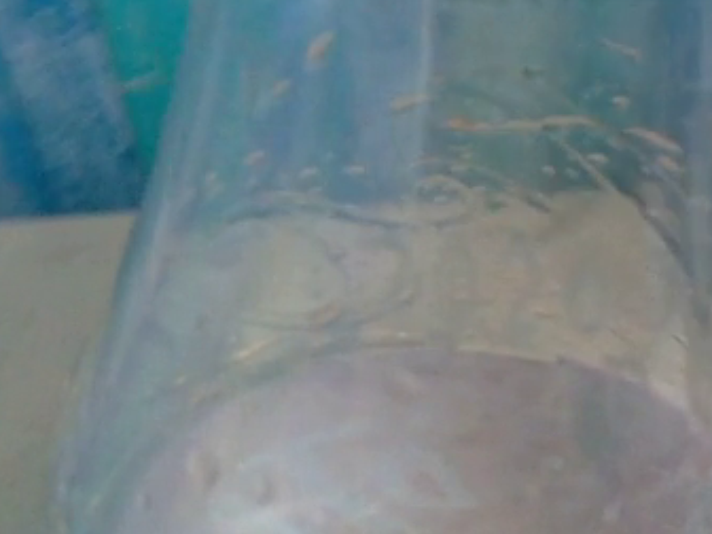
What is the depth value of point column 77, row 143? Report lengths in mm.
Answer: 668 mm.
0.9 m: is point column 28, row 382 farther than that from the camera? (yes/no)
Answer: no
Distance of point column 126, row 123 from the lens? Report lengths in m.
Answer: About 0.657 m.
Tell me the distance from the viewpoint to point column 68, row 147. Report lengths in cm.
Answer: The depth is 67.0 cm.
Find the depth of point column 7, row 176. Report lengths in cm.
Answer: It's 68.8 cm away.
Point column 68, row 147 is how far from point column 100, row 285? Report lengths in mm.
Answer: The distance is about 175 mm.
